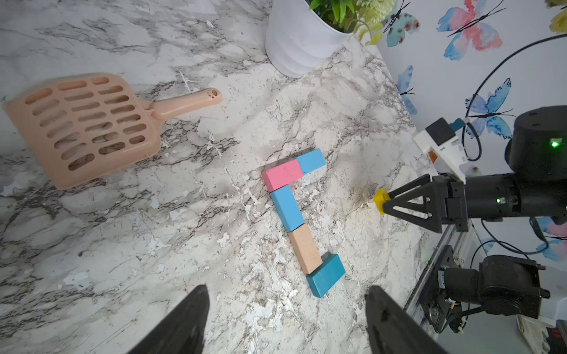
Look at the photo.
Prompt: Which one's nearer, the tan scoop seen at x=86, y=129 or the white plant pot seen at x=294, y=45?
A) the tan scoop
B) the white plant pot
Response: A

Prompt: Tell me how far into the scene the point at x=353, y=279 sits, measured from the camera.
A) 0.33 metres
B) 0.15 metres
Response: A

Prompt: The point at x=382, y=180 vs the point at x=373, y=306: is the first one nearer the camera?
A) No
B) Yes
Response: A

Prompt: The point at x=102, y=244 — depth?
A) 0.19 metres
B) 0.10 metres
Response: A

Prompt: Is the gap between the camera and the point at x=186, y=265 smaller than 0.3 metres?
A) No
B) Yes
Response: B

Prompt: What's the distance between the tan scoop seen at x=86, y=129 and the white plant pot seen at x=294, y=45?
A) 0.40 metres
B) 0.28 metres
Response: B

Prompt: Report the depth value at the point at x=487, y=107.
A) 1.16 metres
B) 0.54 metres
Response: B

